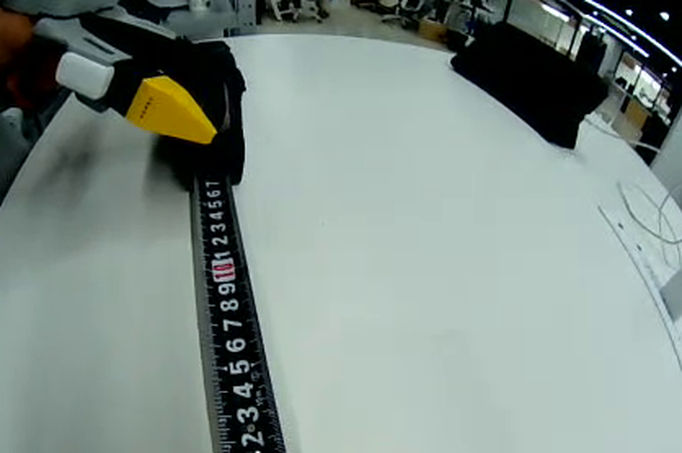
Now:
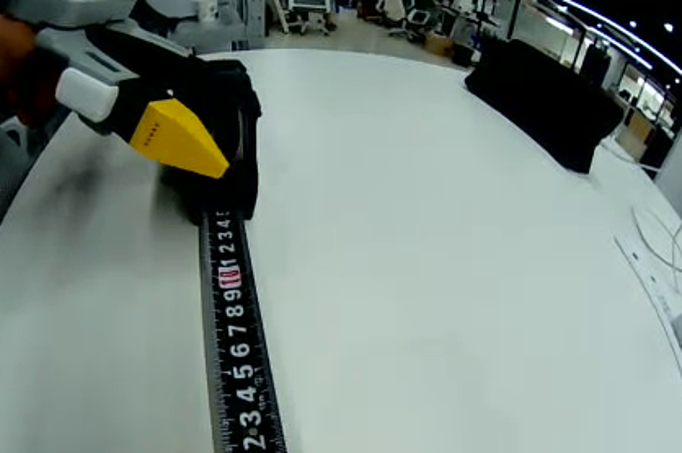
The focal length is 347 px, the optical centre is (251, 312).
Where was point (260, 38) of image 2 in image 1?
[251, 25]
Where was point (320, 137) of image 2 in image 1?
[308, 115]
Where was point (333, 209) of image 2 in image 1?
[319, 180]
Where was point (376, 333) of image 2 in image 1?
[361, 291]
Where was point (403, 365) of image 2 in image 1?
[388, 321]
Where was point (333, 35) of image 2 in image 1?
[326, 22]
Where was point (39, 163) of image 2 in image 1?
[38, 147]
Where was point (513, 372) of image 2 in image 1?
[499, 331]
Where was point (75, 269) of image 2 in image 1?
[73, 242]
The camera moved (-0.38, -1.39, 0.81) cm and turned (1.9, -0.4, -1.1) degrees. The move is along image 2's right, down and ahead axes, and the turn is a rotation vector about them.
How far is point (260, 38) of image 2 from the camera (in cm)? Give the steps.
In image 1: (251, 25)
Lens distortion: too large to triangulate
Depth by eye ≈ 74.5 cm
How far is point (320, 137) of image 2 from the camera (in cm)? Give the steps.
In image 1: (308, 115)
Lens distortion: too large to triangulate
Depth by eye ≈ 25.9 cm
